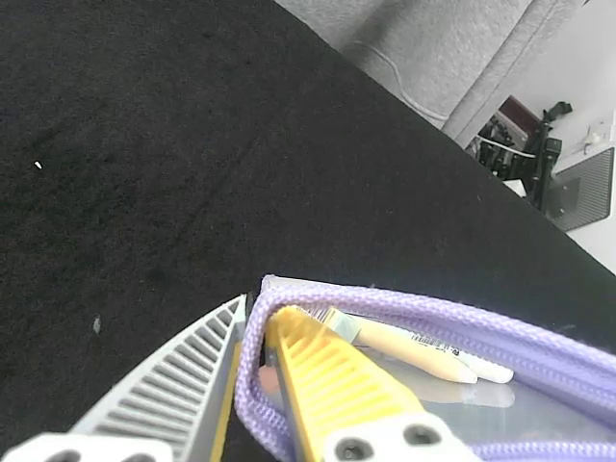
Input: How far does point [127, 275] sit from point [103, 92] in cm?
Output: Around 12.8 cm, point to point.
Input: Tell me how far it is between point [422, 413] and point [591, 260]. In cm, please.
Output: It comes to 45.0 cm.
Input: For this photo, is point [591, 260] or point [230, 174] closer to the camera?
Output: The nearer one is point [230, 174].
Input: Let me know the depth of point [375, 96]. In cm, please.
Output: Point [375, 96] sits about 39.3 cm away.
